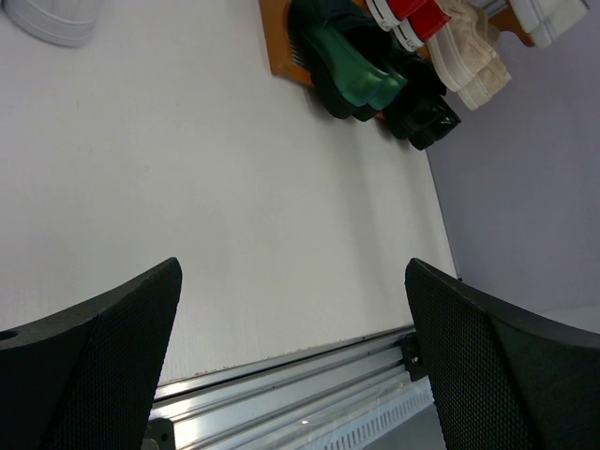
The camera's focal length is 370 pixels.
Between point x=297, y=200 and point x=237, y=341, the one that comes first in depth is point x=237, y=341.
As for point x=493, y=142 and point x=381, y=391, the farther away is point x=493, y=142.
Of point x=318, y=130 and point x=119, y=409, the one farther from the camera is point x=318, y=130.
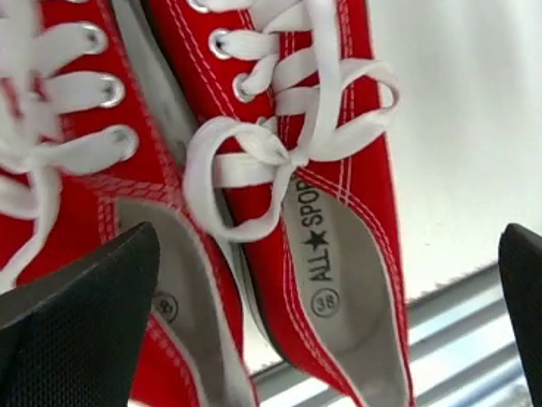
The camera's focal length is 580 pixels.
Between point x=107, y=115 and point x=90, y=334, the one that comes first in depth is point x=90, y=334.
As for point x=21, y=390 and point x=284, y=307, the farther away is point x=284, y=307.
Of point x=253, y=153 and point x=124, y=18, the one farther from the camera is point x=124, y=18.
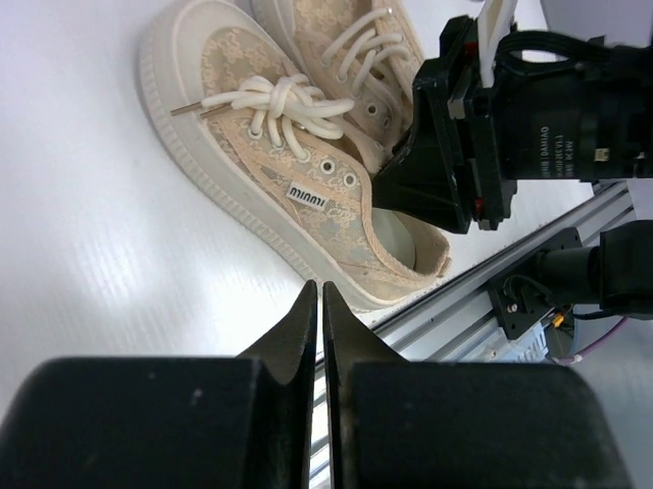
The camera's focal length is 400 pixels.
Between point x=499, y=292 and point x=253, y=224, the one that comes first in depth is point x=253, y=224.
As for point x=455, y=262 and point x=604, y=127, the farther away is point x=455, y=262.
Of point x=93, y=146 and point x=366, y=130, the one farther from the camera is point x=366, y=130.
